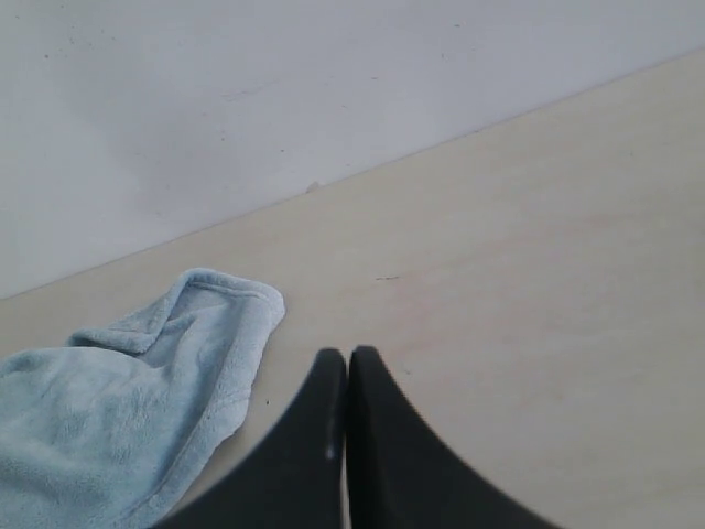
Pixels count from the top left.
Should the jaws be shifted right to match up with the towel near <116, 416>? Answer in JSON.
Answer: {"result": false}
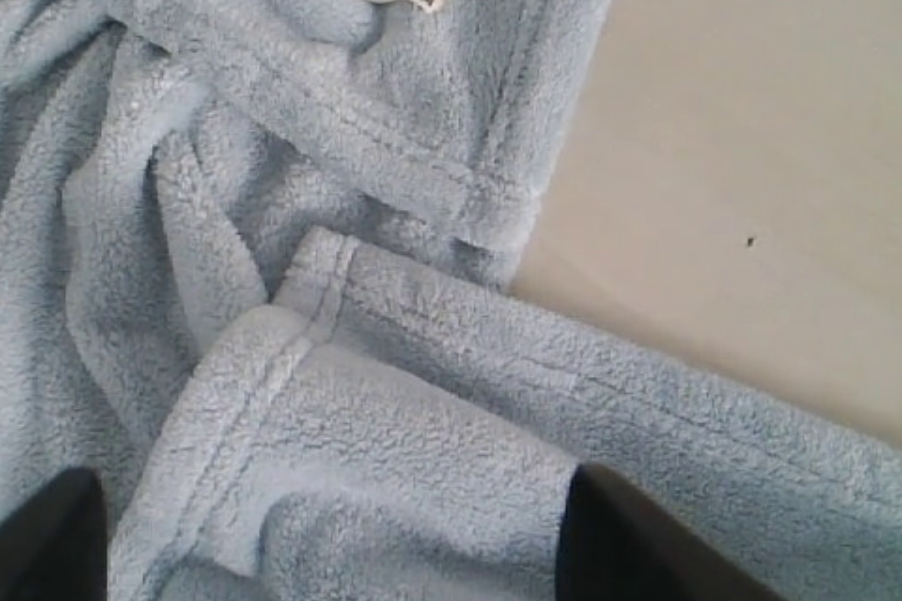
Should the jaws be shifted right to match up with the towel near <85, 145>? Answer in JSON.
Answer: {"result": false}
